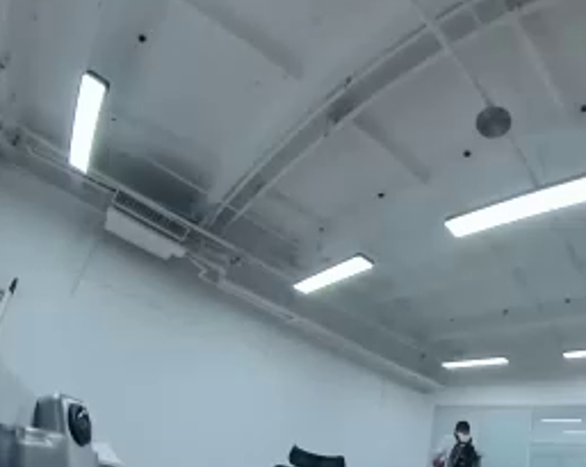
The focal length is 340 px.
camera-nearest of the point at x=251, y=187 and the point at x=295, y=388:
The point at x=251, y=187
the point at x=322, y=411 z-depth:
16 feet
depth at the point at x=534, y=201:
6 feet
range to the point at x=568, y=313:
12 feet
